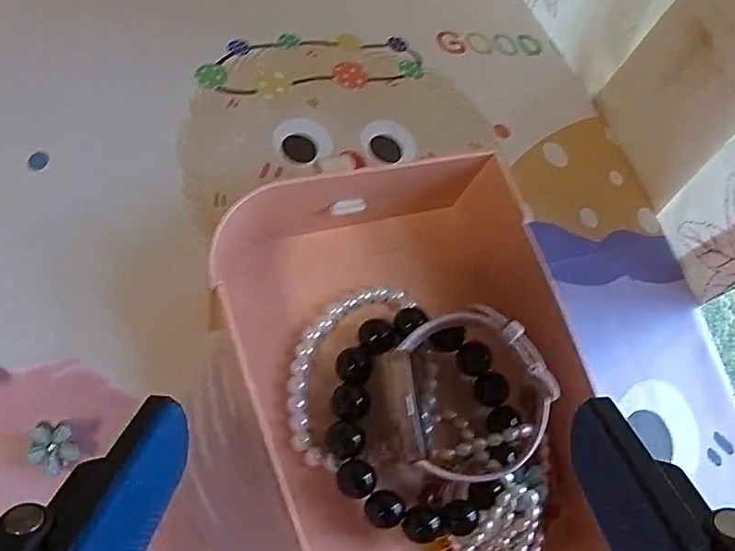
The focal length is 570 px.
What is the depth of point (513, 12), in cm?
38.0
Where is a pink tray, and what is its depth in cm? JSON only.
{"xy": [439, 231], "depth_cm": 27.3}
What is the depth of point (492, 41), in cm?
35.6
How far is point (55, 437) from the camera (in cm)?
18.5
